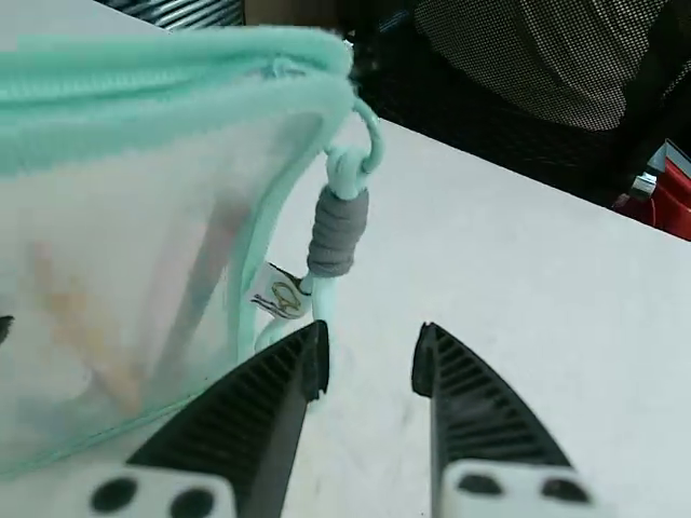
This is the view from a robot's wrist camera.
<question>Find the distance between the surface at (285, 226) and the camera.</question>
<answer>Roughly 360 mm.</answer>
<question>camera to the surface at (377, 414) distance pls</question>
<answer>280 mm from the camera.</answer>
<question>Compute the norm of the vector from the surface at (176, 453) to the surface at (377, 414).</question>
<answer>Just about 209 mm.</answer>
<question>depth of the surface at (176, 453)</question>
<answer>Roughly 86 mm.</answer>
